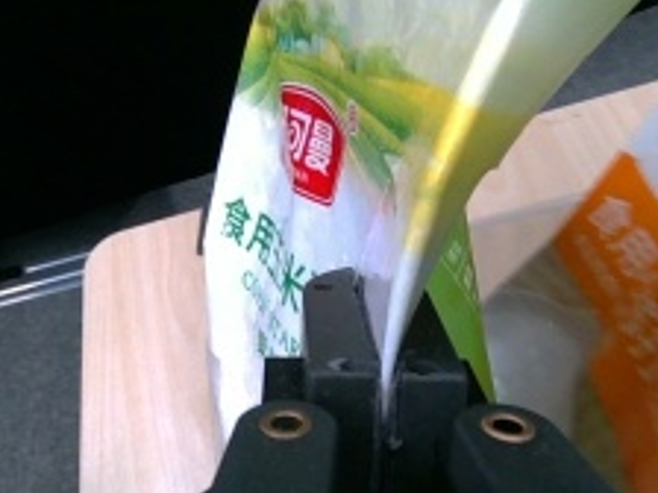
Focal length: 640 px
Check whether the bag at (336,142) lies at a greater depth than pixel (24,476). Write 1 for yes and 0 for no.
0

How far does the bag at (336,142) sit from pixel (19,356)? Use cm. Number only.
114.9

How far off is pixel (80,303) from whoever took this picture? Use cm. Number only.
115.9

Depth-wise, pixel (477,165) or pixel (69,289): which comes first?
pixel (477,165)

